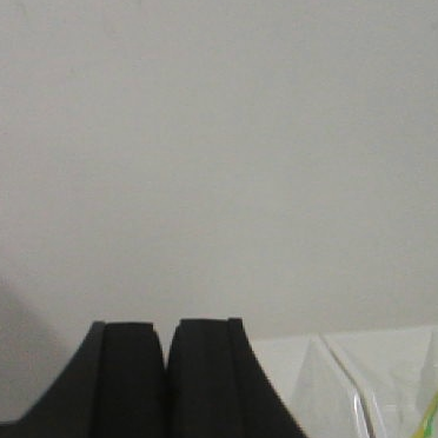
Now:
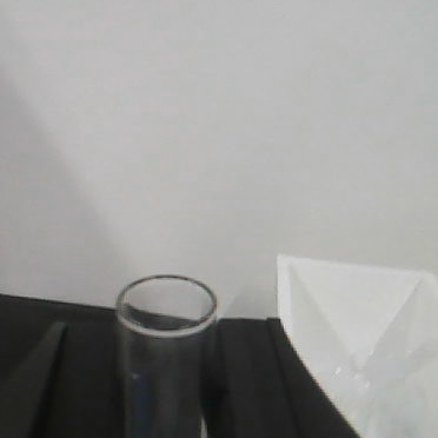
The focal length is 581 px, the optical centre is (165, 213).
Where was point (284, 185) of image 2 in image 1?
[200, 290]
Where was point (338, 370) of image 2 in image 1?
hidden
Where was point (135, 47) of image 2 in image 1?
[71, 212]
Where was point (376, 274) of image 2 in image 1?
[279, 342]
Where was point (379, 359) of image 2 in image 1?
[293, 404]
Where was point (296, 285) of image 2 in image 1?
hidden
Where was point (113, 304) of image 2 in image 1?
hidden
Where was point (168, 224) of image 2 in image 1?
hidden
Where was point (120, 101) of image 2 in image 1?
[67, 252]
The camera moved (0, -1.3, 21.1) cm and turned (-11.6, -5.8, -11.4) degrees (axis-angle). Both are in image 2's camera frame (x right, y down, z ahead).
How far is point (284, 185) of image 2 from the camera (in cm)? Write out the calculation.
Same point in image 1: (200, 290)
Lens distortion: small
Corrected for the turn = (200, 290) rotated by (11.6, 5.8, 11.4) degrees = (255, 184)
Shift in x = 255 − 284 = -29 px
Pixels from centre = 255 − 165 = 90 px
Depth = (focal length × move right − pixels from centre × move ahead) ÷ shift = (581 × 0 − 90 × 21.1) ÷ (-29) = (0 − 1899) ÷ (-29) = -1899 ÷ (-29) = 65.5 cm
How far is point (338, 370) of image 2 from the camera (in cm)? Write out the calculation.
Same point in image 1: hidden, so can't triangulate
Depth ≈ 56.9 cm
